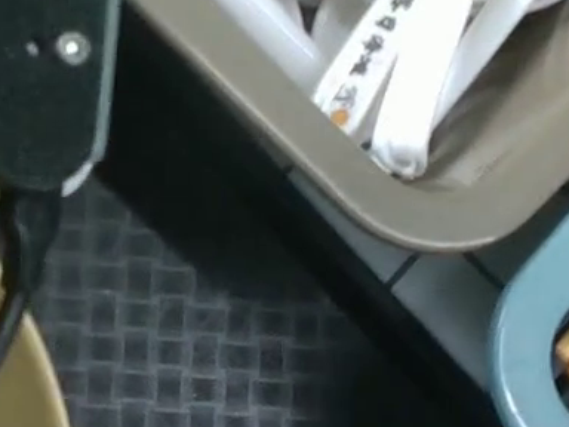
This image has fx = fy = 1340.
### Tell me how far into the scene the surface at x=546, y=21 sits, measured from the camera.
Approximately 41.5 centimeters

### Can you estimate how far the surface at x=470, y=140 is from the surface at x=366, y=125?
Approximately 2.9 centimeters

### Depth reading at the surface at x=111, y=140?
Approximately 41.5 centimeters

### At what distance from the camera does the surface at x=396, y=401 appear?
Approximately 42.3 centimeters

